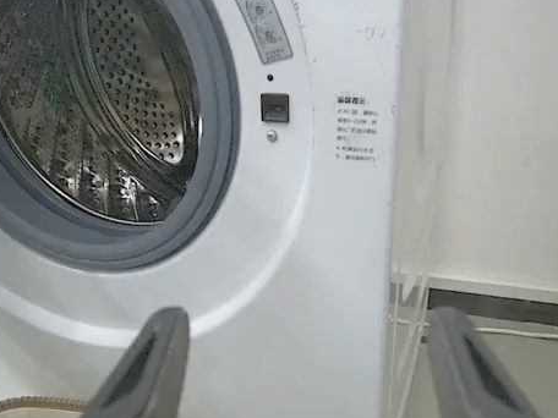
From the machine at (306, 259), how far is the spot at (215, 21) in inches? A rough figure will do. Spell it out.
Eight inches
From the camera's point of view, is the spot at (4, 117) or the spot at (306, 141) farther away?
The spot at (4, 117)
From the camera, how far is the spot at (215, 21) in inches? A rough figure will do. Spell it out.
Nineteen inches
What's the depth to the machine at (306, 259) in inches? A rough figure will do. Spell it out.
Nineteen inches
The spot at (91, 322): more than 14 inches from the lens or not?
Yes
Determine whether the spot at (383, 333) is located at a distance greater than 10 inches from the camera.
Yes
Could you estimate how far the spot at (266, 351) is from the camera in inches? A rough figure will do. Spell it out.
Twenty-one inches
